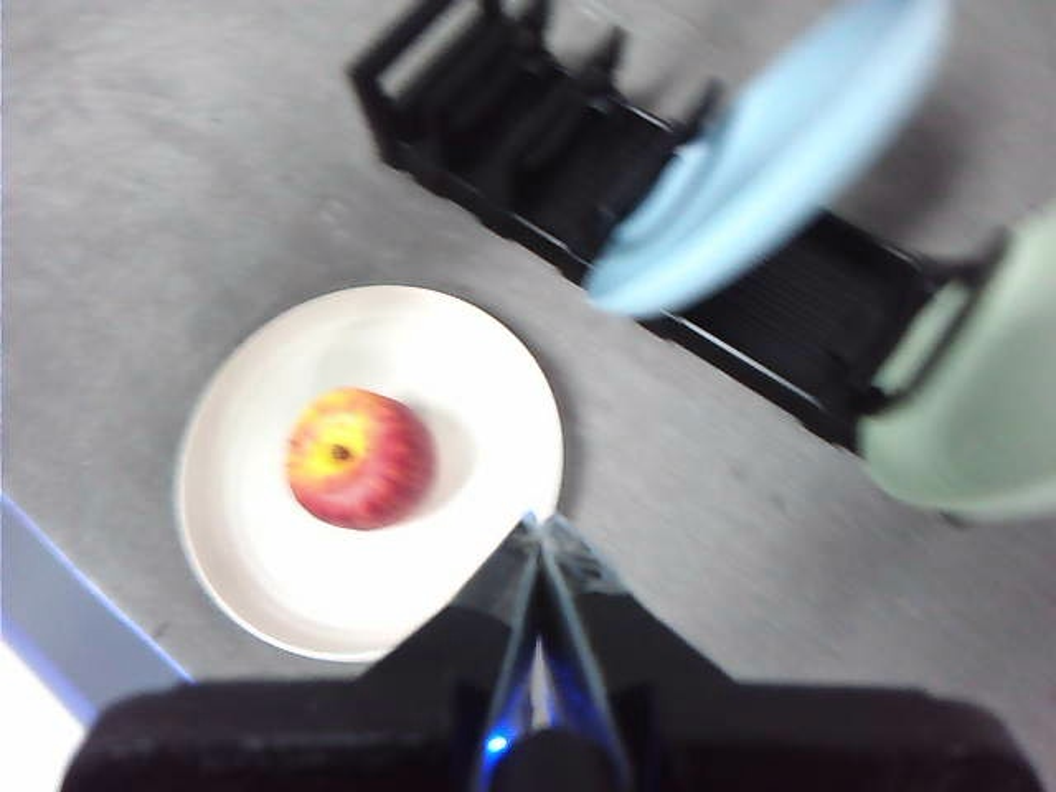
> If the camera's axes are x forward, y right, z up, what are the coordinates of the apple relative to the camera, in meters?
0.342, -0.083, -0.029
